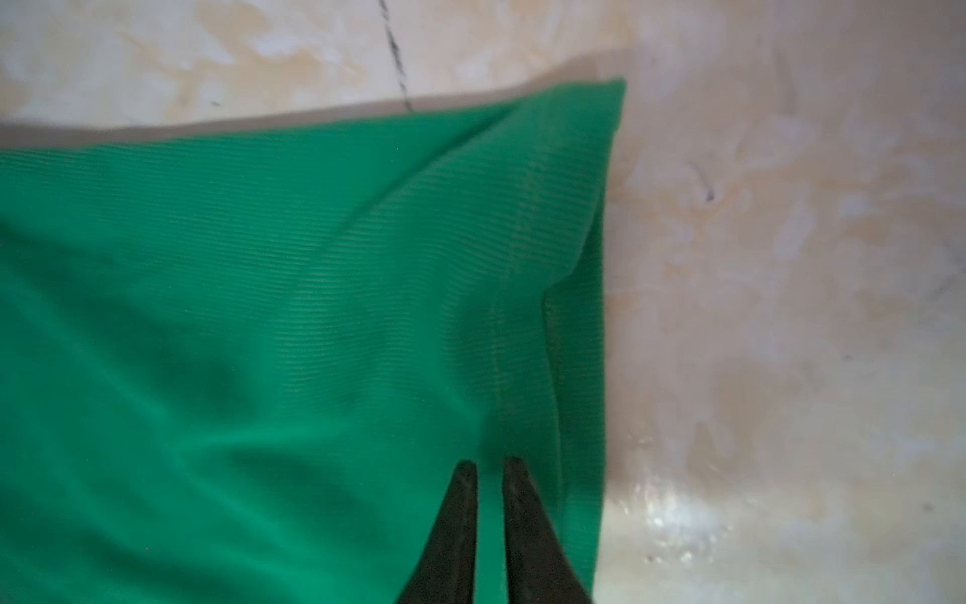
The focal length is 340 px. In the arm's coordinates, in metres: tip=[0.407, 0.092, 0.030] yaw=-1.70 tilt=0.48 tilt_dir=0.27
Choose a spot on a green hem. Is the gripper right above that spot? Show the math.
Green hem: at (262, 313)
Spot straight below the gripper: (487, 480)
Offset right in the image ≈ -0.072 m
Offset up in the image ≈ 0.045 m
Image right, in the arm's axes = (cos(yaw), sin(yaw)) = (cos(-1.70), sin(-1.70)) = (-0.129, -0.992)
Image up, in the arm's axes = (-sin(yaw), cos(yaw)) = (0.992, -0.129)
Move = offset right · image right + offset up · image up = -0.072 · (-0.129, -0.992) + 0.045 · (0.992, -0.129) = (0.054, 0.066) m
Target = tip + move = (0.407, 0.092) + (0.054, 0.066) = (0.461, 0.158) m
Distance to move = √(0.054² + 0.066²) = 0.085 m
Lined up (within 0.02 m)? 0.085 ≥ 0.02, so no
